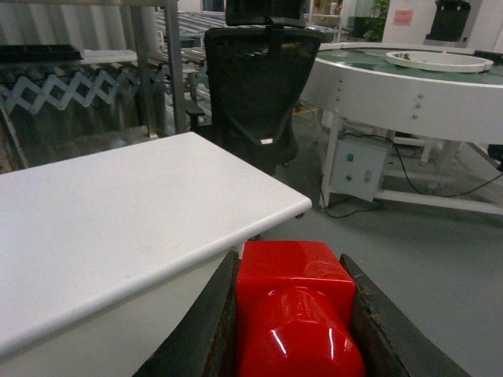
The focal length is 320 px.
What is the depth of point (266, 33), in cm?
117.5
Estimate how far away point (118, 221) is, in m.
0.555
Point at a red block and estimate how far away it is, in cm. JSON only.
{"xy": [295, 309], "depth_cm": 7.1}
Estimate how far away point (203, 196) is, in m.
0.639
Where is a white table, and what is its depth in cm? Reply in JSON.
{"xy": [118, 211], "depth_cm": 58.7}
